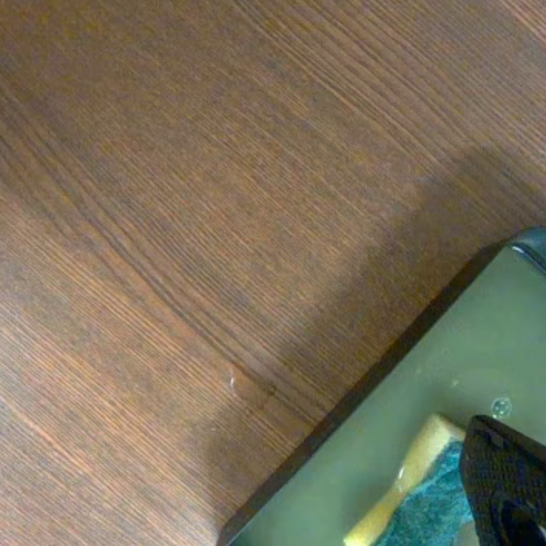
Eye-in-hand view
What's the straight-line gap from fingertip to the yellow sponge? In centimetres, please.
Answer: 24.4 cm
